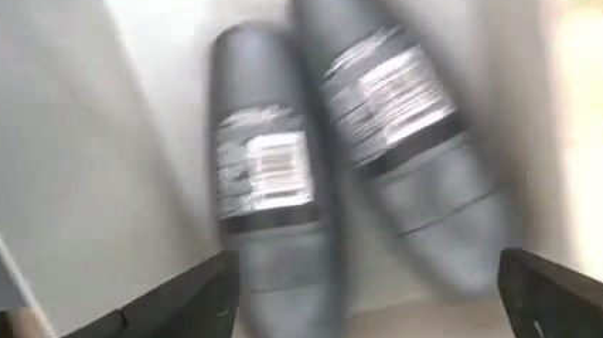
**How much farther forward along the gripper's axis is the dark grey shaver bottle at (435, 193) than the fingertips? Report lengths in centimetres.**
Looks like 3.9 centimetres.

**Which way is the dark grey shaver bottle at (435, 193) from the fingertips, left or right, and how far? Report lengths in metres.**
It comes to 0.022 metres to the right.

